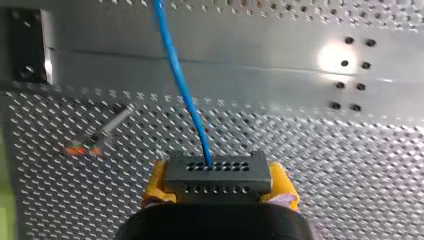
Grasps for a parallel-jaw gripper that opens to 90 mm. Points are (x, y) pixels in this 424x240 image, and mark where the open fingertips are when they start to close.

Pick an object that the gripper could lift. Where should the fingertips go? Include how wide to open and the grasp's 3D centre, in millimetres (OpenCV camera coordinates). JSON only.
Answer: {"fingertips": [[91, 123], [103, 151]], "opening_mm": 36, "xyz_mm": [-134, 11, 348]}

